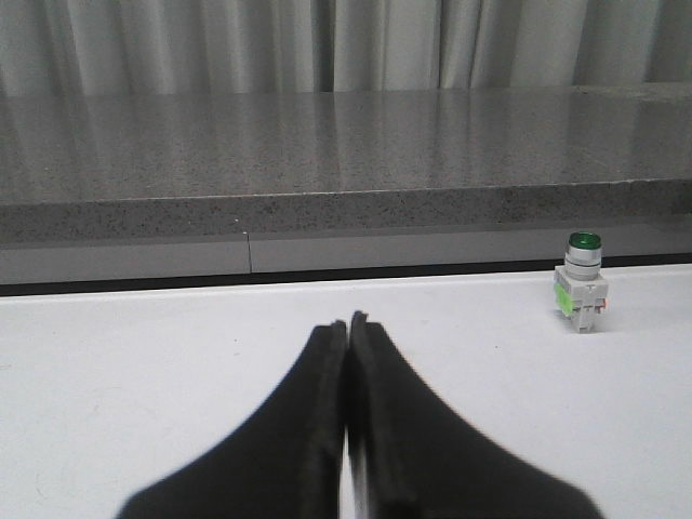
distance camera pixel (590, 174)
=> about 0.532 meters
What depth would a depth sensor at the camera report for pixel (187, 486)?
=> about 0.063 meters
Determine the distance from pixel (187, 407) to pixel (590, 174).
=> about 0.429 meters
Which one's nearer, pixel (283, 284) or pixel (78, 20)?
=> pixel (283, 284)
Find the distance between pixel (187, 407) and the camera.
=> about 0.378 meters
